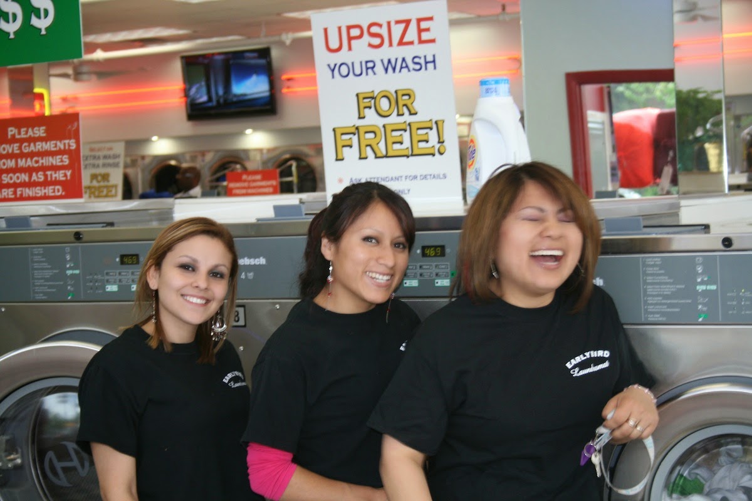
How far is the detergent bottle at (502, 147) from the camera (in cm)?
240.6
